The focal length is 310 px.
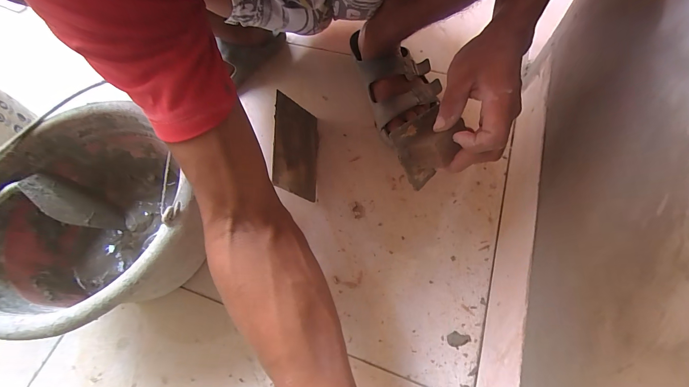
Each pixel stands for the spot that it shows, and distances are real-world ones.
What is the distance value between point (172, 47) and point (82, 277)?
13.08 inches

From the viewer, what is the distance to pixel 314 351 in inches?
9.73

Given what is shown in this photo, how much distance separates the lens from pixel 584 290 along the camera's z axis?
0.213 m

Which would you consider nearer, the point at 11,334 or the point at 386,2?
the point at 11,334

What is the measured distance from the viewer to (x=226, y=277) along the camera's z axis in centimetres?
25.5

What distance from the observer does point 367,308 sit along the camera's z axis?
391 mm

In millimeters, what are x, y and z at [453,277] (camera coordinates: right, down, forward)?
(143, 110, 402)

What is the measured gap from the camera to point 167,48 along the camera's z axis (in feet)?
0.660

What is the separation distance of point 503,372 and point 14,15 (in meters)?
1.177

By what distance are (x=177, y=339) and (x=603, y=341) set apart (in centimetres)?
43.0

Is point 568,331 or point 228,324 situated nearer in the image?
point 568,331

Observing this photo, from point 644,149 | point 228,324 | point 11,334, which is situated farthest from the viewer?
point 228,324

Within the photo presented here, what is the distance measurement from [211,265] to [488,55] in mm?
306

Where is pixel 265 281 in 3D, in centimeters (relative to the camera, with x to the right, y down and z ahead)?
(-6.6, 7.3, 25.4)

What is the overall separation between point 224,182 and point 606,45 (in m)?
0.381

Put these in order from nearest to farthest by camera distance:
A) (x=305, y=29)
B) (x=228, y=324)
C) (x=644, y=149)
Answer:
(x=644, y=149), (x=228, y=324), (x=305, y=29)

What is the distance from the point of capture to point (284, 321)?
0.807ft

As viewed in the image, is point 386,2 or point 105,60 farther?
point 386,2

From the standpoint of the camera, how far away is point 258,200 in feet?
0.879

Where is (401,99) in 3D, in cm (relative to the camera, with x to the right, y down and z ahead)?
(9.1, -15.2, 49.1)

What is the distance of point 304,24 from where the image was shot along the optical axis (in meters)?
0.478

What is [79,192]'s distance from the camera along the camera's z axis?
14.99 inches

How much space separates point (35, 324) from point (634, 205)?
45.5cm
